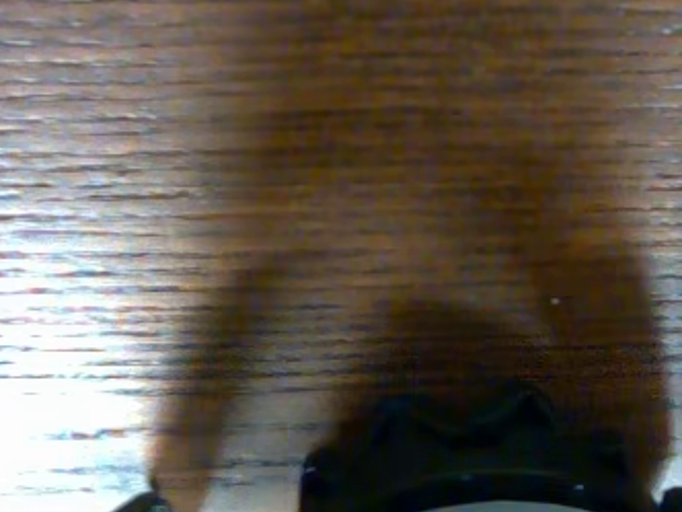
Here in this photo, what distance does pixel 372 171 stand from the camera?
7.1 centimetres

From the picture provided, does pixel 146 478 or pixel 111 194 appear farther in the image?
pixel 146 478

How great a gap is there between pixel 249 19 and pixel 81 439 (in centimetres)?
6.1

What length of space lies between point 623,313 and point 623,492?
2.1cm

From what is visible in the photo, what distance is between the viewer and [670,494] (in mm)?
88

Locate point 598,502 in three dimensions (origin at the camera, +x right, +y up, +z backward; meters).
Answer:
(0.028, -0.027, -0.069)

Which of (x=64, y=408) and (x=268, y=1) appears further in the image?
(x=64, y=408)

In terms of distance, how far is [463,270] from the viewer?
0.076 meters

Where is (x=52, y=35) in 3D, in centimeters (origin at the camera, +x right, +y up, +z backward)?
(-2.7, 2.1, -6.8)

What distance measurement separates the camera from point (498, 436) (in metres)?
0.080

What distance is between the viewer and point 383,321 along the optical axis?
0.265 feet

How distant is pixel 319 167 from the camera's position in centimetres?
7.1

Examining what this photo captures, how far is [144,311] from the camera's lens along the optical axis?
0.272 feet

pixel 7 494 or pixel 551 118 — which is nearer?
pixel 551 118

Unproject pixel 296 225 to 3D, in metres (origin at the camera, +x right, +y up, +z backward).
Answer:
(-0.005, 0.003, -0.075)

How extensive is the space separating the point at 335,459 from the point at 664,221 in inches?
2.02

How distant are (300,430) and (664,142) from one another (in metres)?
0.058

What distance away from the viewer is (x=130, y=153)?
0.073m

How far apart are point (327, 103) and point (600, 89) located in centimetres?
2.7

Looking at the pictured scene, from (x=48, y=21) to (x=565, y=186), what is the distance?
0.175ft

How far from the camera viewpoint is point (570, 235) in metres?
0.073
